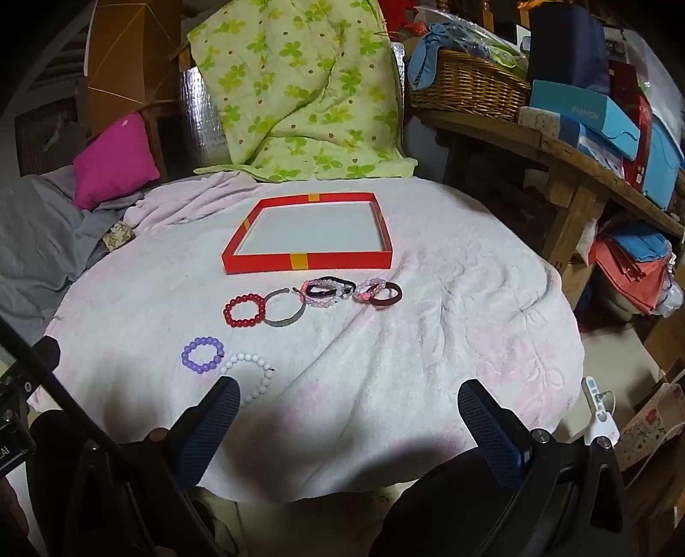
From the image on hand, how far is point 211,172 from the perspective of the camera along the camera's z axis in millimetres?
778

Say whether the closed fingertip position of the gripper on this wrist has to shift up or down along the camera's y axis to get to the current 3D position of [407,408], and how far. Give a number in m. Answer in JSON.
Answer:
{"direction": "down", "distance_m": 0.072}

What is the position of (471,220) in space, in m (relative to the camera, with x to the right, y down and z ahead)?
(0.289, -0.191, 0.546)

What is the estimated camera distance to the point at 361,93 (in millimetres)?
828

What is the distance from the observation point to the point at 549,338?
29.9 centimetres

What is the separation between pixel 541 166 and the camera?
0.619 metres

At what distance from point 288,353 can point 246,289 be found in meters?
0.138

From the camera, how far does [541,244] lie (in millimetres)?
650

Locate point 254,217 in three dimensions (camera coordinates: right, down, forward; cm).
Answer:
(-20.3, -18.3, 52.6)

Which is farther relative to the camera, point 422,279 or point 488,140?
point 488,140

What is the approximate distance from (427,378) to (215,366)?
0.796 ft

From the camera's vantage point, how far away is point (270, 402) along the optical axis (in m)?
0.246

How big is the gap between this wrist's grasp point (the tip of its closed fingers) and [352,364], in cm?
15.1

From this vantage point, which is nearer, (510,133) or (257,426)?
(257,426)

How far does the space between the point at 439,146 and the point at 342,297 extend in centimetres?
110.1

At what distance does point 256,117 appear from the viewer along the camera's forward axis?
2.673 ft

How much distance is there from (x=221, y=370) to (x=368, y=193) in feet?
1.610

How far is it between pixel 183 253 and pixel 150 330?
0.217 m

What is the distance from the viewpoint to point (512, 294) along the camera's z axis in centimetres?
35.4

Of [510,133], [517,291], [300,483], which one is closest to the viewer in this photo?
[300,483]

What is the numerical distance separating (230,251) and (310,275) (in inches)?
5.98

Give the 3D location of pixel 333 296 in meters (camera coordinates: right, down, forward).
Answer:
(-0.019, -0.007, 0.349)

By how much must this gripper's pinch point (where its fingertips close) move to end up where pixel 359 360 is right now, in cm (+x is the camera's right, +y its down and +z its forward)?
(1.2, 2.7, 15.0)

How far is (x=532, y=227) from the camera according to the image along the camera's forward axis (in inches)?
27.50

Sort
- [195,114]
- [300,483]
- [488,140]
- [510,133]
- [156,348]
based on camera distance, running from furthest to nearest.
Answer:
[195,114]
[488,140]
[510,133]
[156,348]
[300,483]

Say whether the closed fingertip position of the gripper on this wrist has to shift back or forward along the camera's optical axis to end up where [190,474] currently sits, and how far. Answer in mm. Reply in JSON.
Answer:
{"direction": "back", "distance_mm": 72}

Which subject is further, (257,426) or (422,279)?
(422,279)
